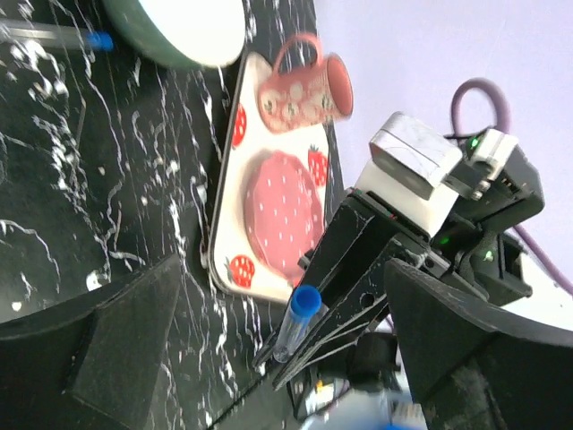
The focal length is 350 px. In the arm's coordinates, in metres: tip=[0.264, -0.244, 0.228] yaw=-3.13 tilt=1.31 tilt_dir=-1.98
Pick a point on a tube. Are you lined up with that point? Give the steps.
Tube: at (305, 304)
Where the gripper would land if lowered straight down: (44, 273)
Gap right in the picture ≈ 0.020 m
Gap up in the picture ≈ -0.017 m
Picture right, in the arm's axes = (cos(yaw), sin(yaw)) = (cos(-3.13), sin(-3.13)) = (-1.000, -0.012)
Picture up, in the arm's axes = (-sin(yaw), cos(yaw)) = (0.012, -1.000)
Move = gap right * picture right + gap up * picture up = 0.020 * (-1.000, -0.012) + (-0.017) * (0.012, -1.000) = (-0.020, 0.017) m
Goal = tip + move = (0.264, -0.244) + (-0.020, 0.017) = (0.244, -0.227) m
Distance to move = sqrt((-0.020)^2 + 0.017^2) = 0.026 m
Lined up (within 0.02 m)? 0.026 >= 0.02, so no
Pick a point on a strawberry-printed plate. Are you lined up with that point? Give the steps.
Strawberry-printed plate: at (275, 174)
Where the gripper would land if lowered straight down: (44, 273)
Gap right in the picture ≈ 0.280 m
Gap up in the picture ≈ 0.162 m
Picture right, in the arm's axes = (cos(yaw), sin(yaw)) = (cos(-3.13), sin(-3.13)) = (-1.000, -0.012)
Picture up, in the arm's axes = (-sin(yaw), cos(yaw)) = (0.012, -1.000)
Move = gap right * picture right + gap up * picture up = 0.280 * (-1.000, -0.012) + 0.162 * (0.012, -1.000) = (-0.278, -0.165) m
Goal = tip + move = (0.264, -0.244) + (-0.278, -0.165) = (-0.014, -0.409) m
Distance to move = sqrt((-0.278)^2 + (-0.165)^2) = 0.323 m
Lined up (within 0.02 m)? 0.323 >= 0.02, so no
